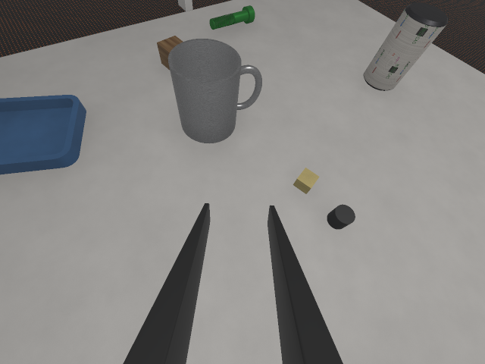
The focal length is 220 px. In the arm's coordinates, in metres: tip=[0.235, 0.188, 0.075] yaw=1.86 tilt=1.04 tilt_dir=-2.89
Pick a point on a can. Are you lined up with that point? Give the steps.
Can: at (405, 45)
Spot straight below the gripper: (229, 255)
Gap right in the image ≈ 0.266 m
Gap up in the image ≈ 0.327 m
Image right, in the arm's axes = (cos(yaw), sin(yaw)) = (cos(1.86), sin(1.86)) = (-0.285, 0.958)
Image up, in the arm's axes = (-sin(yaw), cos(yaw)) = (-0.958, -0.285)
Move = gap right × image right + gap up × image up = 0.266 × (-0.285, 0.958) + 0.327 × (-0.958, -0.285) = (-0.389, 0.162) m
Goal = tip + move = (0.235, 0.188) + (-0.389, 0.162) = (-0.154, 0.350) m
Length of the move = √((-0.389)² + 0.162²) = 0.421 m
Lined up (within 0.02 m)? 0.421 ≥ 0.02, so no
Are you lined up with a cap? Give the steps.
Cap: at (341, 217)
Spot straight below the gripper: (229, 255)
Gap right in the image ≈ 0.134 m
Gap up in the image ≈ 0.046 m
Image right, in the arm's axes = (cos(yaw), sin(yaw)) = (cos(1.86), sin(1.86)) = (-0.285, 0.958)
Image up, in the arm's axes = (-sin(yaw), cos(yaw)) = (-0.958, -0.285)
Move = gap right × image right + gap up × image up = 0.134 × (-0.285, 0.958) + 0.046 × (-0.958, -0.285) = (-0.082, 0.115) m
Goal = tip + move = (0.235, 0.188) + (-0.082, 0.115) = (0.153, 0.303) m
Length of the move = √((-0.082)² + 0.115²) = 0.141 m
Lined up (within 0.02 m)? 0.141 ≥ 0.02, so no
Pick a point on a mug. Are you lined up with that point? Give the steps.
Mug: at (211, 98)
Spot straight below the gripper: (229, 255)
Gap right in the image ≈ -0.032 m
Gap up in the image ≈ 0.161 m
Image right, in the arm's axes = (cos(yaw), sin(yaw)) = (cos(1.86), sin(1.86)) = (-0.285, 0.958)
Image up, in the arm's axes = (-sin(yaw), cos(yaw)) = (-0.958, -0.285)
Move = gap right × image right + gap up × image up = -0.032 × (-0.285, 0.958) + 0.161 × (-0.958, -0.285) = (-0.145, -0.077) m
Goal = tip + move = (0.235, 0.188) + (-0.145, -0.077) = (0.090, 0.111) m
Length of the move = √((-0.145)² + (-0.077)²) = 0.164 m
Lined up (within 0.02 m)? 0.164 ≥ 0.02, so no
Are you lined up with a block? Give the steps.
Block: at (305, 180)
Spot straight below the gripper: (229, 255)
Gap right in the image ≈ 0.097 m
Gap up in the image ≈ 0.096 m
Image right, in the arm's axes = (cos(yaw), sin(yaw)) = (cos(1.86), sin(1.86)) = (-0.285, 0.958)
Image up, in the arm's axes = (-sin(yaw), cos(yaw)) = (-0.958, -0.285)
Move = gap right × image right + gap up × image up = 0.097 × (-0.285, 0.958) + 0.096 × (-0.958, -0.285) = (-0.120, 0.066) m
Goal = tip + move = (0.235, 0.188) + (-0.120, 0.066) = (0.115, 0.254) m
Length of the move = √((-0.120)² + 0.066²) = 0.137 m
Lined up (within 0.02 m)? 0.137 ≥ 0.02, so no
